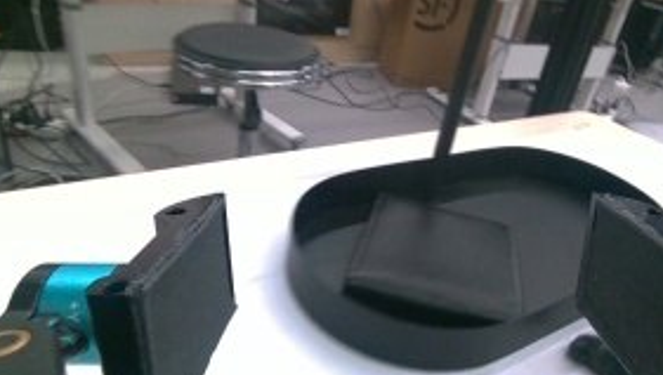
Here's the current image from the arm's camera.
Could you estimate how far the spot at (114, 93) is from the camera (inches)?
81.9
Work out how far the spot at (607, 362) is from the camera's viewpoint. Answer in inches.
9.9
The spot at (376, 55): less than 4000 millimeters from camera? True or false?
True
